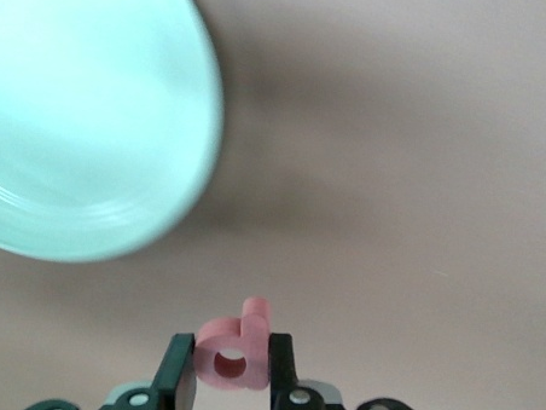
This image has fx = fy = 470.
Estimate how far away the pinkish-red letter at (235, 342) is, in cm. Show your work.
Real size ≈ 2.4 cm
Edge pixels: (194, 341), (269, 344)
Size in pixels = √((269 - 194)² + (344 - 341)²) = 75 px
Distance = focal length · real size / size in pixels = 470 · 2.4 / 75 = 15.0 cm
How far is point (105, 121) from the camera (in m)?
0.259
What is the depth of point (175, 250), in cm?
29.5
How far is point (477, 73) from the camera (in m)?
0.240
